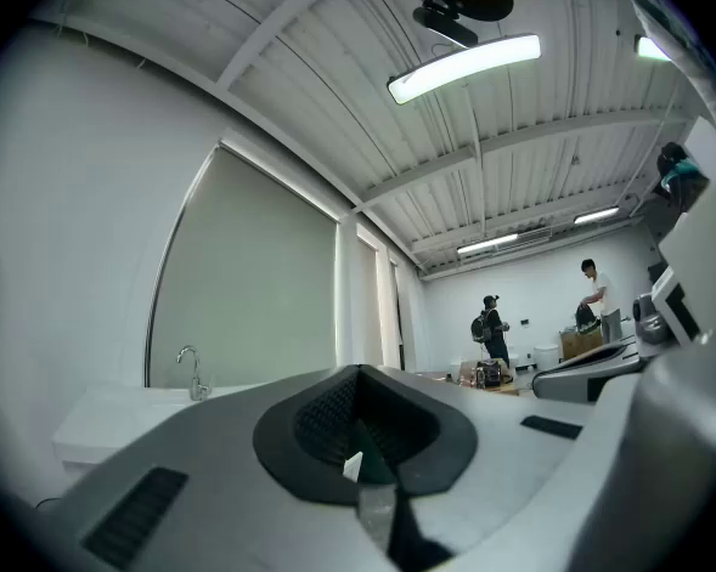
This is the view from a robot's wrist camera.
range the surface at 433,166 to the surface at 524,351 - 13.1 feet
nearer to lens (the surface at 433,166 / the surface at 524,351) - the surface at 433,166
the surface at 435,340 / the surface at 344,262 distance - 10.2 feet
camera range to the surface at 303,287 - 5.3 feet
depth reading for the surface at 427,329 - 13.4 feet
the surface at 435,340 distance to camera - 13.0 feet
